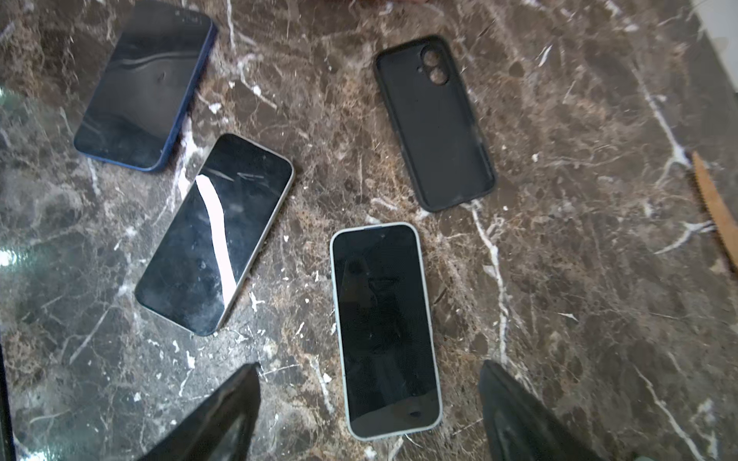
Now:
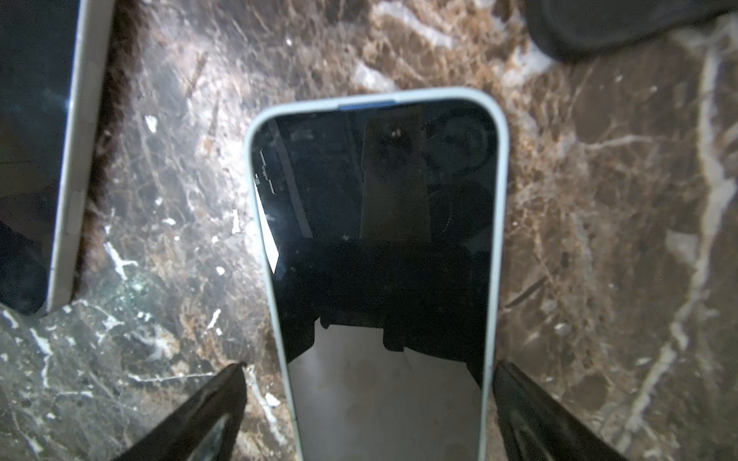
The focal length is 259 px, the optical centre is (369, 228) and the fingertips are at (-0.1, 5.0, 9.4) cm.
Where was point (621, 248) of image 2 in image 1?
[469, 273]
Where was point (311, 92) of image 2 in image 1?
[351, 224]
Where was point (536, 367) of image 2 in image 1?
[453, 333]
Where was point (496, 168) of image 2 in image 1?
[417, 247]
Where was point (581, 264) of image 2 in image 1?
[457, 281]
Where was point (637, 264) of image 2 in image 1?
[477, 279]
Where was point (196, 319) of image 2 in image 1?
[290, 330]
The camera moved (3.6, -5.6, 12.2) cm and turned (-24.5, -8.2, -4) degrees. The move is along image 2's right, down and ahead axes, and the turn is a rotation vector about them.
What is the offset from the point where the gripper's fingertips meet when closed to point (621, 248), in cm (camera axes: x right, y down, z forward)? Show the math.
Match in image 1: (469, 273)
Lens distortion: small
Corrected for the turn = (469, 273) rotated by (24.5, 8.2, 4) degrees = (517, 168)
Parallax in x = 517 - 621 = -104 px
Pixels from centre = 517 - 369 = 148 px
Depth = (focal length * move right - pixels from centre * move ahead) / parallax = (259 * 3.6 - 148 * 12.2) / (-104) = (932.4 - 1805.6) / (-104) = -873.2 / (-104) = 8.4 cm
Right of the camera = (x - centre x) * depth / focal length = (621 - 369) * 8.4 / 259 = 8.2 cm
Down from the camera = (y - centre y) * depth / focal length = (248 - 228) * 8.4 / 259 = 0.6 cm
Offset = (right, down, depth) - fingertips = (8.2, 0.6, 8.4) - (-0.1, 5.0, 9.4) = (8.3, -4.4, -1.0) cm
Between the fingers? no
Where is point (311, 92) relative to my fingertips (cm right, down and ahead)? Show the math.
Match in image 1: (351, 224)
Lens distortion: small
Corrected for the turn = (351, 224) rotated by (24.5, 8.2, 4) degrees = (393, 105)
Parallax in x = 393 - 311 = 82 px
Pixels from centre = 393 - 369 = 24 px
Depth = (focal length * move right - pixels from centre * move ahead) / parallax = (259 * 3.6 - 24 * 12.2) / 82 = (932.4 - 292.8) / 82 = 639.6 / 82 = 7.8 cm
Right of the camera ≈ -1.7 cm
Down from the camera ≈ -3.9 cm
Offset = (right, down, depth) - fingertips = (-1.7, -3.9, 7.8) - (-0.1, 5.0, 9.4) = (-1.6, -8.9, -1.6) cm
Between the fingers? no
